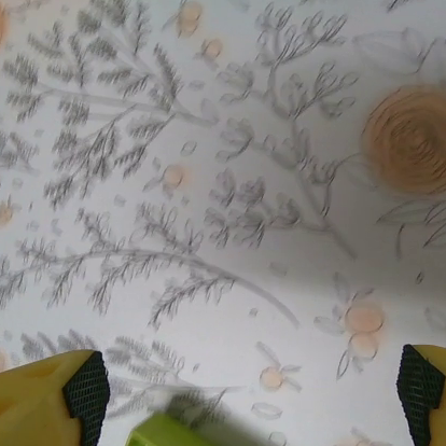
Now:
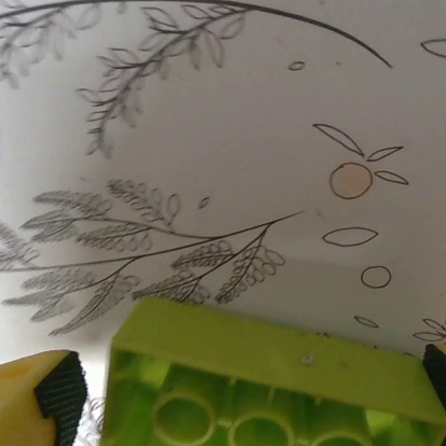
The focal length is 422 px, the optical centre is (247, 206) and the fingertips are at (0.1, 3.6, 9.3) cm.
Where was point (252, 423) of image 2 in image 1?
out of view
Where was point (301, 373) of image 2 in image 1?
out of view
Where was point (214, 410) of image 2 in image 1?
out of view
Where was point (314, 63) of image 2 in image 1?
[261, 313]
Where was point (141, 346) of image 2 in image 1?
[145, 438]
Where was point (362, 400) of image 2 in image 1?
out of view
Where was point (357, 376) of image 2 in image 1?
out of view
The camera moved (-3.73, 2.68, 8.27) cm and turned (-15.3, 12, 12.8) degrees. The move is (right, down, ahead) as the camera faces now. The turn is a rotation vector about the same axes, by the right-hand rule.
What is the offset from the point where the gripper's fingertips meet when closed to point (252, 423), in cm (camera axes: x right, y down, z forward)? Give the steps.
Match in image 1: out of view, so can't triangulate
Depth ≈ 8.6 cm
Right of the camera = (x − centre x) × depth / focal length = (252 − 247) × 8.6 / 422 = 0.1 cm
Down from the camera = (y − centre y) × depth / focal length = (423 − 206) × 8.6 / 422 = 4.4 cm
From the fingertips = (right, down, depth) − fingertips = (0.1, 4.4, 8.6) − (0.1, 3.6, 9.3) = (0.0, 0.8, -0.7) cm
If I closed now, would that point be between the fingertips? yes
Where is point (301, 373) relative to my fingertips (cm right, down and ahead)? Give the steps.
Match in image 1: out of view, so can't triangulate
Depth ≈ 8.2 cm
Right of the camera = (x − centre x) × depth / focal length = (301 − 247) × 8.2 / 422 = 1.0 cm
Down from the camera = (y − centre y) × depth / focal length = (373 − 206) × 8.2 / 422 = 3.2 cm
From the fingertips = (right, down, depth) − fingertips = (1.0, 3.2, 8.2) − (0.1, 3.6, 9.3) = (0.9, -0.4, -1.1) cm
If I closed now, would that point be between the fingertips? yes
